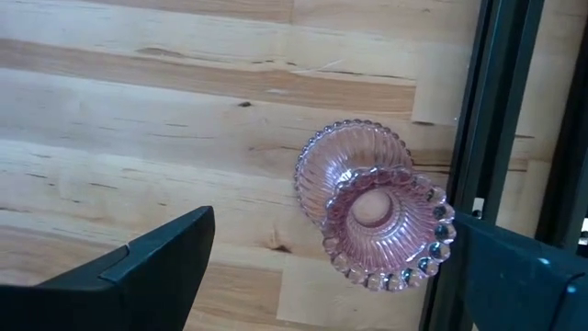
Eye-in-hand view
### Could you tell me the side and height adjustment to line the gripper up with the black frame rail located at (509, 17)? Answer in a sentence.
Move 0.089 metres right and 0.072 metres up to align with the black frame rail located at (509, 17).

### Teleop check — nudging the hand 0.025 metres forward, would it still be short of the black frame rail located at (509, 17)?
yes

